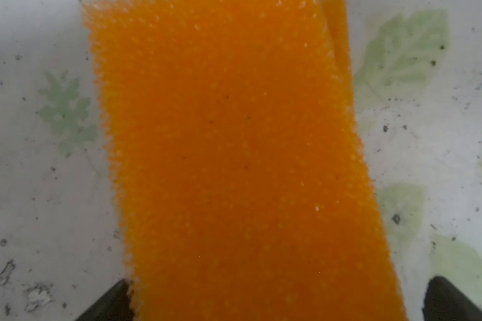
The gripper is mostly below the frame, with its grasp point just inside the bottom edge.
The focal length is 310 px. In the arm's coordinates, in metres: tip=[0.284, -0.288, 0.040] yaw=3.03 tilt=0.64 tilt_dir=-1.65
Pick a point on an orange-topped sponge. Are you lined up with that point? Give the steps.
Orange-topped sponge: pixel (235, 162)
Where the gripper would land if it went straight down: (281, 301)
Gap right in the image ≈ -0.012 m
Gap up in the image ≈ 0.038 m
Image right, in the arm's axes = (cos(yaw), sin(yaw)) = (cos(3.03), sin(3.03)) = (-0.994, 0.111)
Image up, in the arm's axes = (-sin(yaw), cos(yaw)) = (-0.111, -0.994)
Move = gap right × image right + gap up × image up = -0.012 × (-0.994, 0.111) + 0.038 × (-0.111, -0.994) = (0.008, -0.039) m
Target = tip + move = (0.284, -0.288) + (0.008, -0.039) = (0.292, -0.327) m
Distance to move = √(0.008² + (-0.039)²) = 0.040 m
Lined up (within 0.02 m)? 0.040 ≥ 0.02, so no
